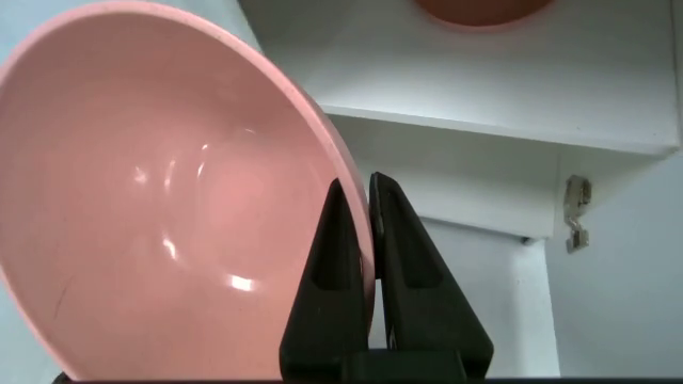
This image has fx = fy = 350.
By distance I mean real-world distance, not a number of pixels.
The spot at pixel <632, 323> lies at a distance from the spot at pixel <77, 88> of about 47.0 cm.
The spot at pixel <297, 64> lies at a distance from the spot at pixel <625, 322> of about 44.3 cm.
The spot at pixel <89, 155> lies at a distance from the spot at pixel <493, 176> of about 57.4 cm.
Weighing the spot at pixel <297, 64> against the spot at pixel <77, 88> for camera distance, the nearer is the spot at pixel <77, 88>.
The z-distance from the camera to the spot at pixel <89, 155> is 14.4 cm.
